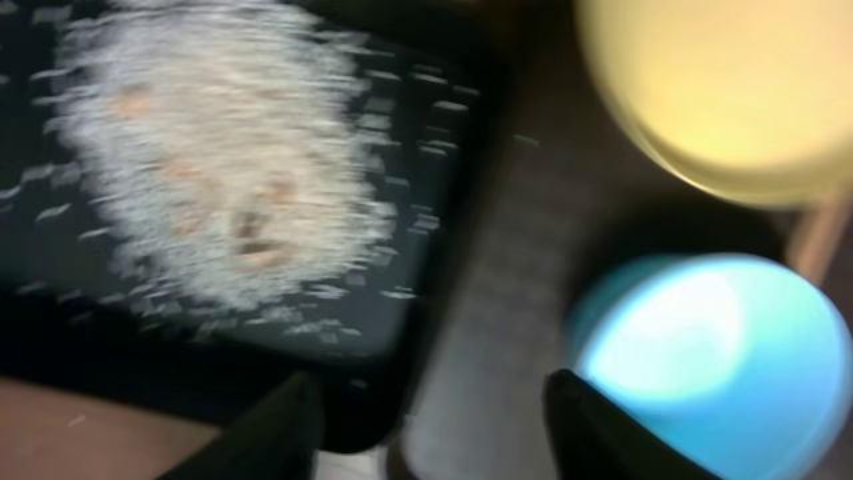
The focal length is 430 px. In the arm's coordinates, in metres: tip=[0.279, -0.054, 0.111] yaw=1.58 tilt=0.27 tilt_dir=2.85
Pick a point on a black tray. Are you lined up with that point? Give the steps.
Black tray: pixel (77, 346)
Going straight down, the gripper lands at: (408, 261)
Offset right in the picture ≈ -0.161 m
Offset up in the picture ≈ -0.041 m
Picture right, in the arm's axes = (cos(yaw), sin(yaw)) = (cos(1.58), sin(1.58)) = (-0.009, 1.000)
Picture up, in the arm's axes = (-sin(yaw), cos(yaw)) = (-1.000, -0.009)
Move = offset right * picture right + offset up * picture up = -0.161 * (-0.009, 1.000) + (-0.041) * (-1.000, -0.009) = (0.042, -0.161) m
New position = tip + move = (0.279, -0.054) + (0.042, -0.161) = (0.321, -0.215) m
Length of the move = sqrt(0.042^2 + (-0.161)^2) = 0.166 m
Lined up (within 0.02 m)? 0.166 >= 0.02, so no
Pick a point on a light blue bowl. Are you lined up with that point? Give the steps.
Light blue bowl: pixel (709, 339)
Going straight down, the gripper lands at: (408, 261)
Offset right in the picture ≈ 0.162 m
Offset up in the picture ≈ -0.044 m
Picture right, in the arm's axes = (cos(yaw), sin(yaw)) = (cos(1.58), sin(1.58)) = (-0.009, 1.000)
Picture up, in the arm's axes = (-sin(yaw), cos(yaw)) = (-1.000, -0.009)
Move = offset right * picture right + offset up * picture up = 0.162 * (-0.009, 1.000) + (-0.044) * (-1.000, -0.009) = (0.043, 0.162) m
New position = tip + move = (0.279, -0.054) + (0.043, 0.162) = (0.322, 0.108) m
Length of the move = sqrt(0.043^2 + 0.162^2) = 0.168 m
Lined up (within 0.02 m)? 0.168 >= 0.02, so no
